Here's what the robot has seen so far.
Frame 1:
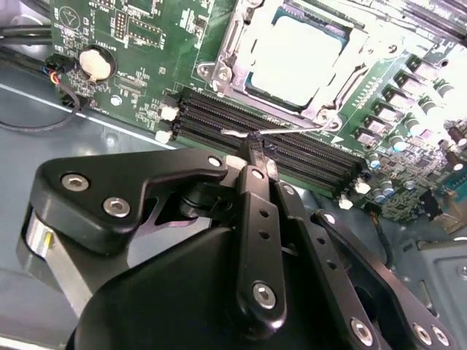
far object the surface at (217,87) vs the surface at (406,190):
The surface at (406,190)
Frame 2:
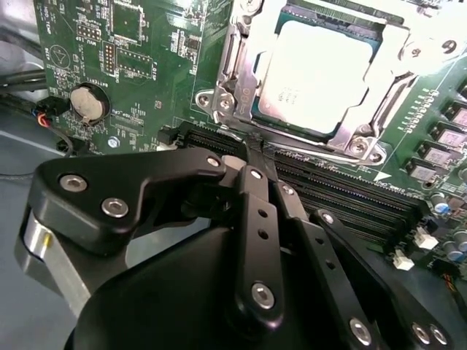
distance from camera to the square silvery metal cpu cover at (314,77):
12.6 centimeters
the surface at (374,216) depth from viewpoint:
16.8 centimeters
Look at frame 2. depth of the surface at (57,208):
6.6 centimeters
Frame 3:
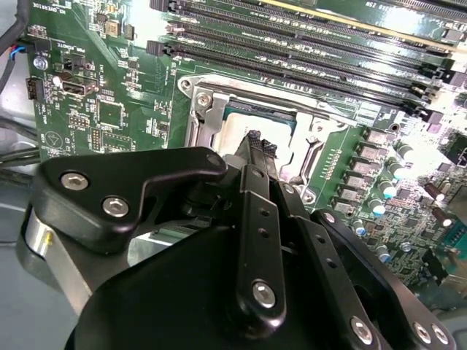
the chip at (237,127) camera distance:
17.1 centimeters
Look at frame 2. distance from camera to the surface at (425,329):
7.7 centimeters
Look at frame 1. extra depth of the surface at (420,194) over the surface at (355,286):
13.2 centimeters
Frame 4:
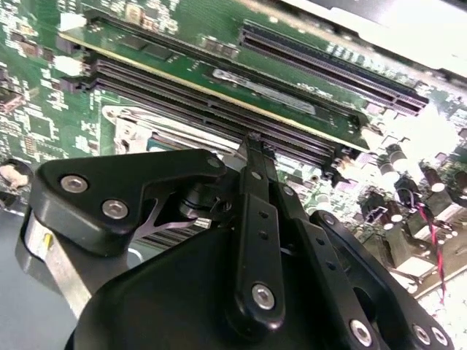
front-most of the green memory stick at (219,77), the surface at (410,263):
The green memory stick at (219,77)
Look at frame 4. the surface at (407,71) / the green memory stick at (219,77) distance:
8.5 centimeters
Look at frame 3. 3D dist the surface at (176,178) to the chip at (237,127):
8.4 centimeters
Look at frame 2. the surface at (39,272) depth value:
7.8 centimeters
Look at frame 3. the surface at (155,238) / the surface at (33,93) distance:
12.6 centimeters
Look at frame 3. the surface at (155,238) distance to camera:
22.0 centimeters
